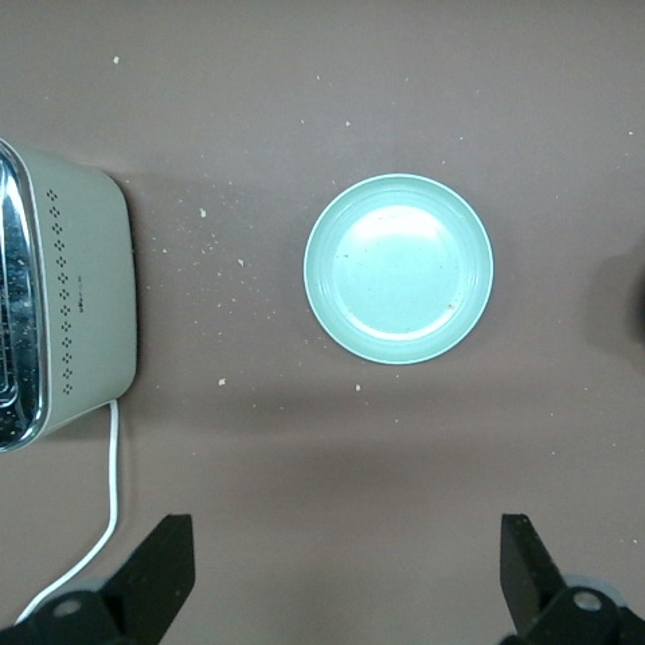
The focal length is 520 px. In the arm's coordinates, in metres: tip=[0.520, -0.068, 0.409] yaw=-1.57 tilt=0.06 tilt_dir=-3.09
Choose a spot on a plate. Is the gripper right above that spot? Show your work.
Plate: at (397, 262)
Going straight down, the gripper lands at: (371, 330)
Error right in the picture: about 0.029 m
Error up in the picture: about 0.072 m
Picture right, in the arm's axes = (cos(yaw), sin(yaw)) = (cos(-1.57), sin(-1.57)) = (0.001, -1.000)
Picture up, in the arm's axes = (-sin(yaw), cos(yaw)) = (1.000, 0.001)
Move = error right * picture right + error up * picture up = 0.029 * (0.001, -1.000) + 0.072 * (1.000, 0.001) = (0.072, -0.029) m
Target = tip + move = (0.520, -0.068) + (0.072, -0.029) = (0.592, -0.097) m
Length of the move = sqrt(0.072^2 + (-0.029)^2) = 0.078 m
Lined up (within 0.02 m)? 0.078 >= 0.02, so no
